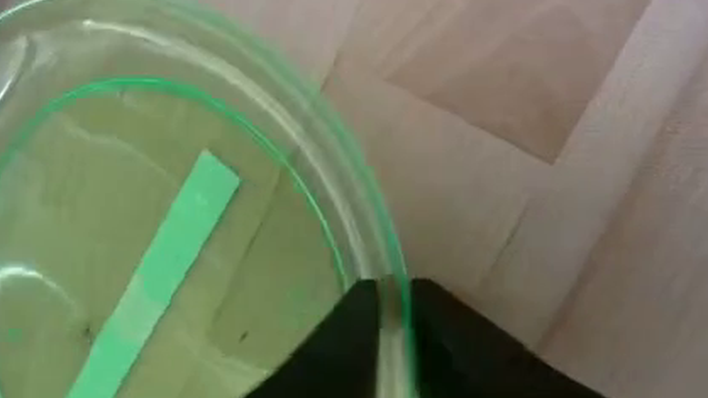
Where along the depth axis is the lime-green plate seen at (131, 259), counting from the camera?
0.137 metres
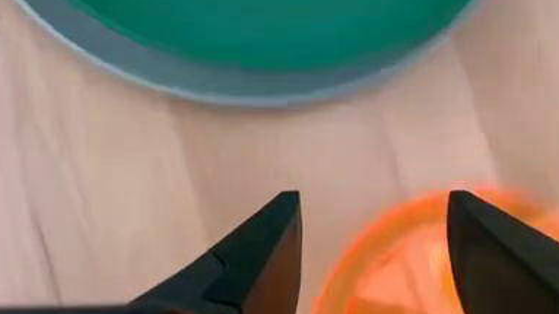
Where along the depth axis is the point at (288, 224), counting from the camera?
0.087 metres
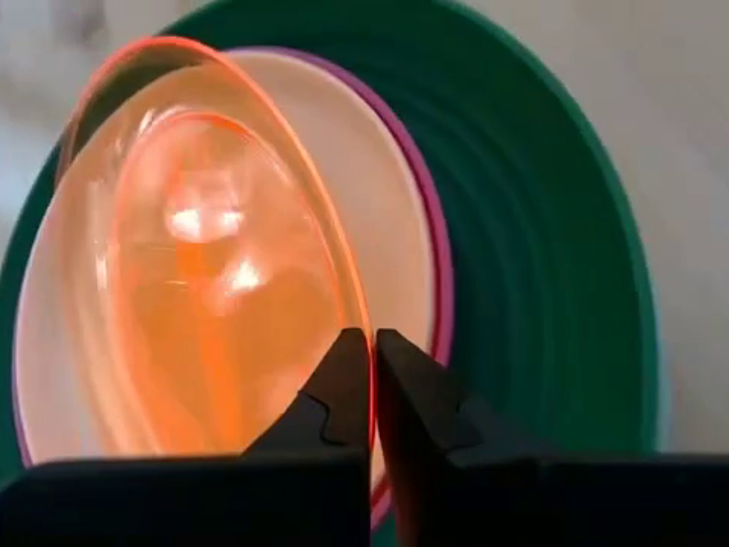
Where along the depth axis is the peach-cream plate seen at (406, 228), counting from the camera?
0.134 metres
